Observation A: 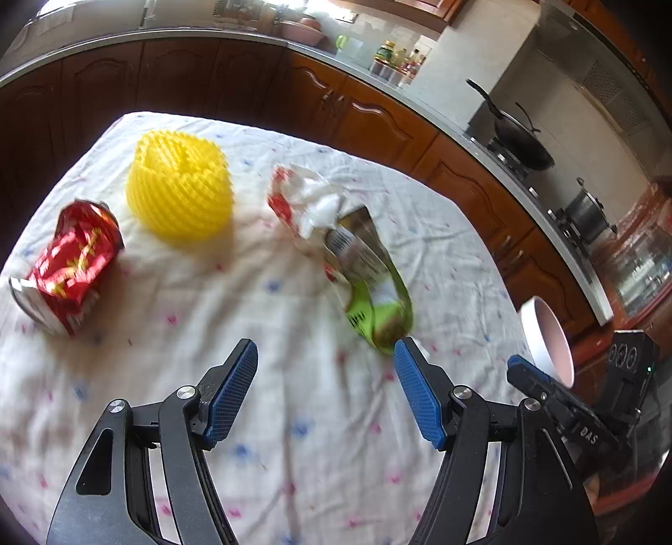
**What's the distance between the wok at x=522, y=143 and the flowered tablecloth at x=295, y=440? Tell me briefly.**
~44.4 in

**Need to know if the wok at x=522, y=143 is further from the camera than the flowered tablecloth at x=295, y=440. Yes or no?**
yes

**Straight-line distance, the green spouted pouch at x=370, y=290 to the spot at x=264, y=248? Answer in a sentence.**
My estimate is 3.9 in.

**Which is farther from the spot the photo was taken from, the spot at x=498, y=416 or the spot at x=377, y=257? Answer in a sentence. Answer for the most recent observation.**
It would be the spot at x=377, y=257.

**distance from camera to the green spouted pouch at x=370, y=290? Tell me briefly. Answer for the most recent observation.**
7.7 in from the camera.

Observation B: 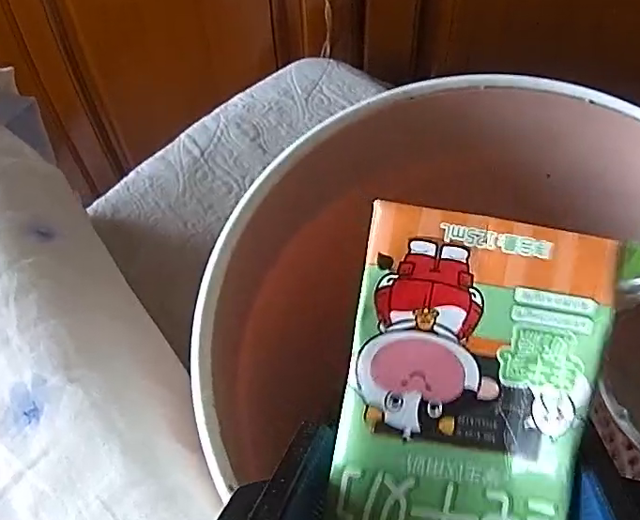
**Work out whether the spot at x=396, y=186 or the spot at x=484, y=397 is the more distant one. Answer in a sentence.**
The spot at x=396, y=186 is the farther one.

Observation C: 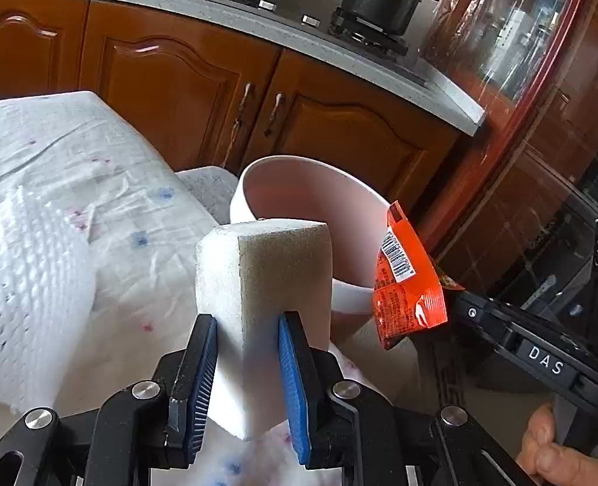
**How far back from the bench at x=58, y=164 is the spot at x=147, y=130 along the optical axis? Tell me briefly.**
20.4 in more distance.

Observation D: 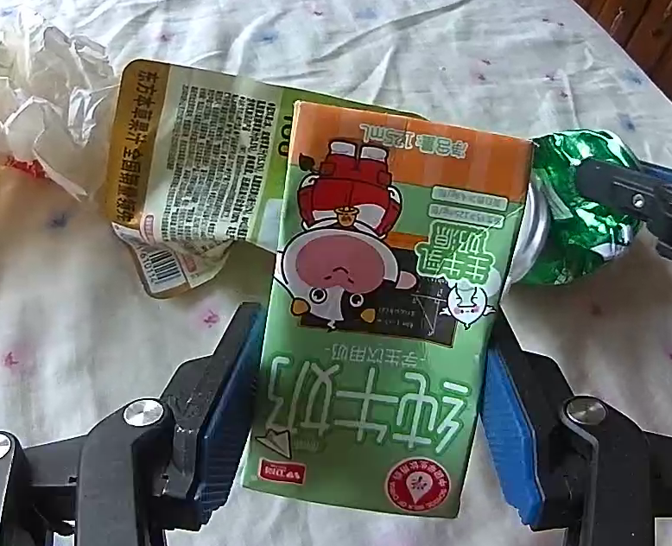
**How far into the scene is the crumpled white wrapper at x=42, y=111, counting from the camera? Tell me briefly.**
Approximately 6.4 in.

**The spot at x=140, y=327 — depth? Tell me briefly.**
7.2 in, roughly.

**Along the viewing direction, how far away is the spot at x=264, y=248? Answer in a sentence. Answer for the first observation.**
I'd estimate 8.8 in.

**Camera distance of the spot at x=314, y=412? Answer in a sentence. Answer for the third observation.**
That's 2.8 in.

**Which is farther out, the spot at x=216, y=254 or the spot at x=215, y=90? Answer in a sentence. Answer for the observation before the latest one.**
That's the spot at x=215, y=90.

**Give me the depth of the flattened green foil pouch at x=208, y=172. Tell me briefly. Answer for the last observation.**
Maybe 6.8 in.

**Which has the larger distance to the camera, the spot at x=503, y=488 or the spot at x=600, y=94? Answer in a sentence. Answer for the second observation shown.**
I'd go with the spot at x=600, y=94.

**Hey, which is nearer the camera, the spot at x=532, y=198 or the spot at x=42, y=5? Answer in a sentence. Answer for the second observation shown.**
The spot at x=532, y=198 is the nearer one.

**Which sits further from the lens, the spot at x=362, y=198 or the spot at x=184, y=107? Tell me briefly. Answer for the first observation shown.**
The spot at x=184, y=107, I'd say.

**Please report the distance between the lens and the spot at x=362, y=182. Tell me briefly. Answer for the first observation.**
Maybe 14.6 in.

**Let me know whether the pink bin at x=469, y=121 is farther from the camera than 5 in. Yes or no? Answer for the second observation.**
yes

